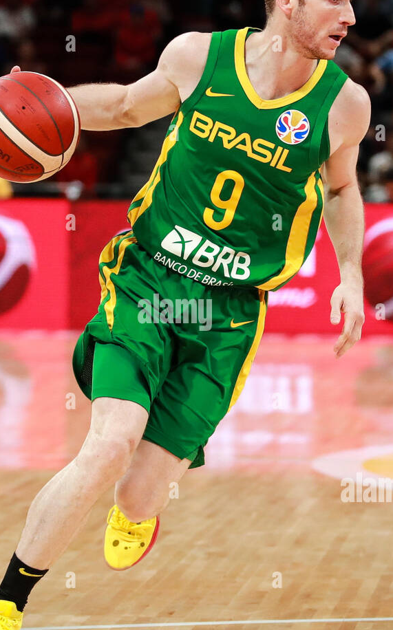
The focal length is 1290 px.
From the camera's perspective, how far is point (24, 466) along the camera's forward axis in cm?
741

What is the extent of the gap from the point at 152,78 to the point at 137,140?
37.0 ft

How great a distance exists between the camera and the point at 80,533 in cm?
604

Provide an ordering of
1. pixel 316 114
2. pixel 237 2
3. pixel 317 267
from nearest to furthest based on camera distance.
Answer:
pixel 316 114 → pixel 317 267 → pixel 237 2

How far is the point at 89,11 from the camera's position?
52.2 ft

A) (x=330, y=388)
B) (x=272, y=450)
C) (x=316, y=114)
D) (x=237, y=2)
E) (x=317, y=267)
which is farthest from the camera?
(x=237, y=2)

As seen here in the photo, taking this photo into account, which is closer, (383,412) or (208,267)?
(208,267)

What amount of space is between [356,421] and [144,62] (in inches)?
290

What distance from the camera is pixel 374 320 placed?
12086mm

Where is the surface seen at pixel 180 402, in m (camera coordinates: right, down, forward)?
(-0.05, 0.29, 4.33)

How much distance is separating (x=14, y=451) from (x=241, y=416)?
1.96 m

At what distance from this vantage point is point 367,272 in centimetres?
1189

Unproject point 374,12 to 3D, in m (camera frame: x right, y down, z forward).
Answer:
(2.01, -3.43, 14.74)

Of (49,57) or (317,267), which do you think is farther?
(49,57)

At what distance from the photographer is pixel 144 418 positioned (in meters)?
4.05

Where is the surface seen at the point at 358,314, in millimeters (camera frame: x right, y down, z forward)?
(524, -1, 4182)

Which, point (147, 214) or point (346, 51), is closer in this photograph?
point (147, 214)

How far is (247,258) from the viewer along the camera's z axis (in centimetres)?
428

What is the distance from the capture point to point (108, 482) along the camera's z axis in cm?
400

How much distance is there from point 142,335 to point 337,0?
1239 mm

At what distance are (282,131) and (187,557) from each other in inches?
86.6

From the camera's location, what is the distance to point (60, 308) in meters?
12.3

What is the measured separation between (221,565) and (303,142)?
2.09 metres
